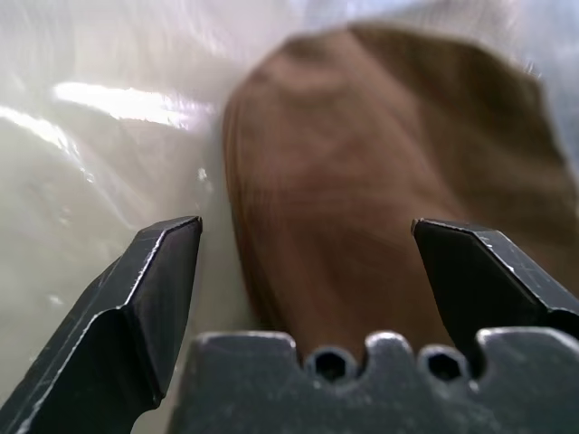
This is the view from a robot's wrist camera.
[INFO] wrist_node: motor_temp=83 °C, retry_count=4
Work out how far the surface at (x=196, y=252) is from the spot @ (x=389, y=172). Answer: The straight-line distance between the surface at (x=196, y=252) and the spot @ (x=389, y=172) is 80 millimetres.
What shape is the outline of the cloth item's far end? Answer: It is broad with rounded corners.
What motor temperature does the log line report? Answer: 83 °C
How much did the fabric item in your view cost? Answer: I can't tell its price from a photo.
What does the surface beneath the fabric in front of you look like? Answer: Pale, shiny and plastic-like
